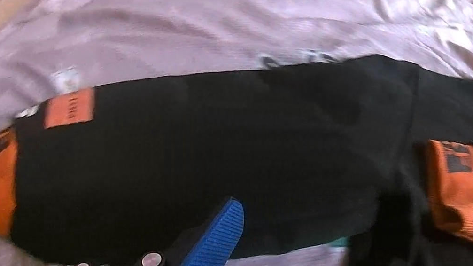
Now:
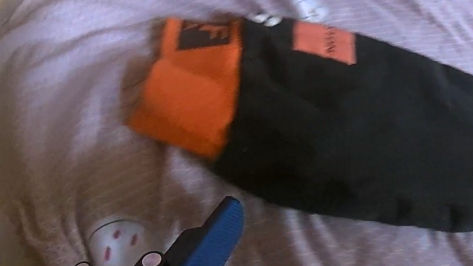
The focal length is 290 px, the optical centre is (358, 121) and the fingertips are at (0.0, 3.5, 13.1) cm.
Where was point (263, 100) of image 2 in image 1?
[32, 180]
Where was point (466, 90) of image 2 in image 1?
[216, 92]
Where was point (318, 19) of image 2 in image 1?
[73, 88]
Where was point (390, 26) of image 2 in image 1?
[134, 60]
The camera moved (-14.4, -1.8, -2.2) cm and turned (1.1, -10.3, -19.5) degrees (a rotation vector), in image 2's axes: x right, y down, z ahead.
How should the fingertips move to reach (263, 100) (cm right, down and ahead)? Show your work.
Same point in image 1: (32, 180)
Lens distortion: too large to triangulate
Depth by eye ≈ 14.3 cm
Right of the camera ≈ -4.9 cm
Down from the camera ≈ -1.1 cm
From the fingertips = (right, down, depth) − fingertips = (-4.9, -1.1, 14.3) − (0.0, 3.5, 13.1) = (-4.9, -4.6, 1.2) cm
Would the fingertips close on that exact spot? no
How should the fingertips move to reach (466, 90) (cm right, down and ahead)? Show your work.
Same point in image 1: (216, 92)
Lens distortion: too large to triangulate
Depth by eye ≈ 22.5 cm
Right of the camera ≈ 8.8 cm
Down from the camera ≈ -2.5 cm
From the fingertips = (right, down, depth) − fingertips = (8.8, -2.5, 22.5) − (0.0, 3.5, 13.1) = (8.8, -6.0, 9.4) cm
Would the fingertips close on that exact spot? no
